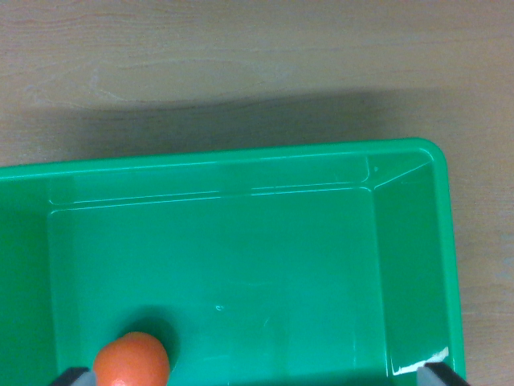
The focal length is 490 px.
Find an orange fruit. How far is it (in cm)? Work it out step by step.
Location: (134, 359)
Edges: (95, 359), (167, 359)
Size in pixels = 167 − 95 = 72 px
Actual size ≈ 6.7 cm
Depth = focal length × actual size / size in pixels = 490 × 6.7 / 72 = 45.6 cm
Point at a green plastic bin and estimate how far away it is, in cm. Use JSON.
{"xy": [295, 265], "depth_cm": 52.3}
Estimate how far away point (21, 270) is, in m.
0.471
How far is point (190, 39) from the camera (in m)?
0.535
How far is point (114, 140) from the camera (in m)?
0.529
